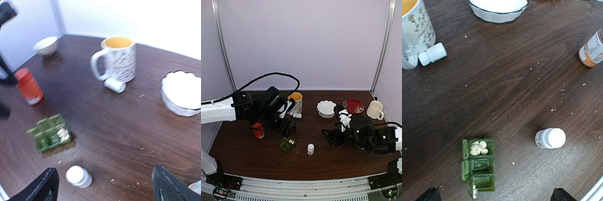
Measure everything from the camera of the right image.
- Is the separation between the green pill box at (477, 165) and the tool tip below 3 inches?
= no
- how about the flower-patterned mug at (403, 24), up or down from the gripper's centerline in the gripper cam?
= up
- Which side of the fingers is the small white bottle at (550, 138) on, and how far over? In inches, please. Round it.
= 3 right
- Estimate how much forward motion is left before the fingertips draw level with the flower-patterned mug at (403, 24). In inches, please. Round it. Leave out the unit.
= 6
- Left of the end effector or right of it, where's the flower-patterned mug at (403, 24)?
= left
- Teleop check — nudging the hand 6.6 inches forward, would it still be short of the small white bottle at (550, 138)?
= no
